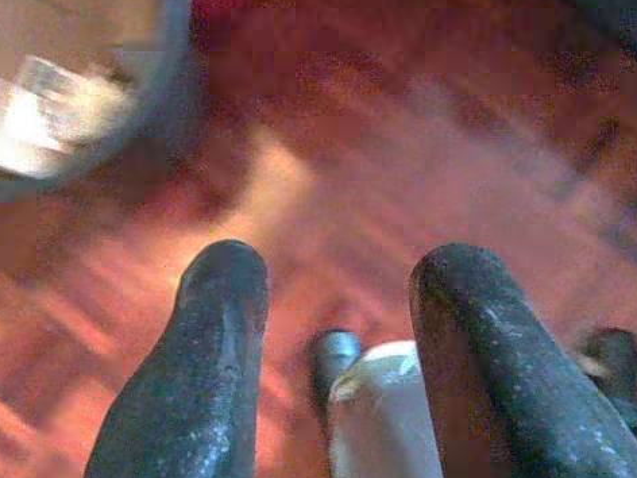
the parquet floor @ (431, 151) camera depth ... 65.1 cm
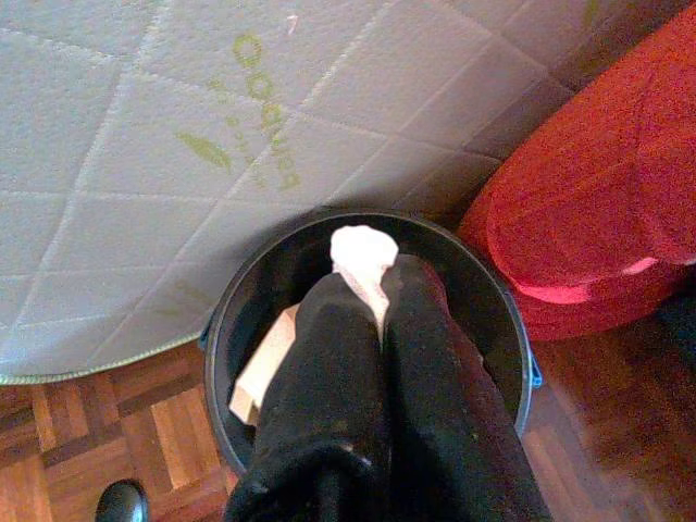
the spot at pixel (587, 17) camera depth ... 29.9 cm
